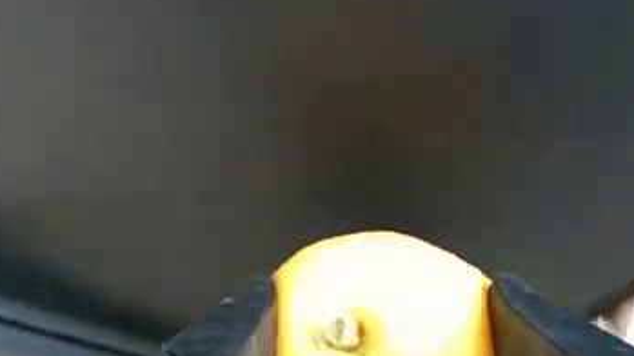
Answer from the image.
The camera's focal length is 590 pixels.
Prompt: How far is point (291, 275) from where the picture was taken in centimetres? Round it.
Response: 10 centimeters

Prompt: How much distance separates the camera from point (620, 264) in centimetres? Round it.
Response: 20 centimeters

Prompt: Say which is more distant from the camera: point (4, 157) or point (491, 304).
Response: Point (4, 157)

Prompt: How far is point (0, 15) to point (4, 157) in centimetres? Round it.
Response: 4 centimeters

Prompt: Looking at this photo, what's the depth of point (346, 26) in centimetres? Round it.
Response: 12 centimeters

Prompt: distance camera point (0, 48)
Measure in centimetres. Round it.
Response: 12 centimeters

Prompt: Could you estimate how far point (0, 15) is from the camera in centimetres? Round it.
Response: 11 centimeters

